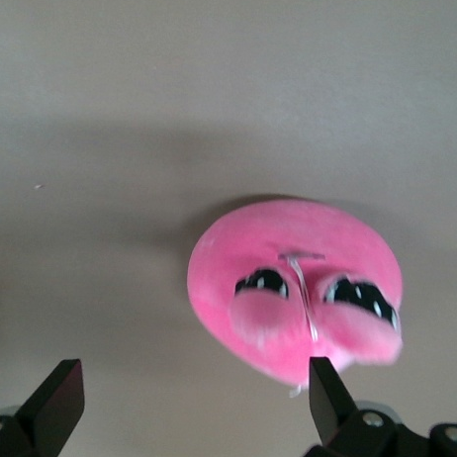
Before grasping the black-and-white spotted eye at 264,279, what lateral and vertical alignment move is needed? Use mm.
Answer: right by 39 / up by 15
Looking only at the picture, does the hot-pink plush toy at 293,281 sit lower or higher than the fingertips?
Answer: higher
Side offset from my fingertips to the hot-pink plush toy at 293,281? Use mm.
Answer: right by 58
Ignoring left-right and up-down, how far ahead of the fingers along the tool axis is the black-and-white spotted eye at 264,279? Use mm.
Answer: 81
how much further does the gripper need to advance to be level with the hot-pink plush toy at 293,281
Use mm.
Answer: 89
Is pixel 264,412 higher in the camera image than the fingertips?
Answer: no
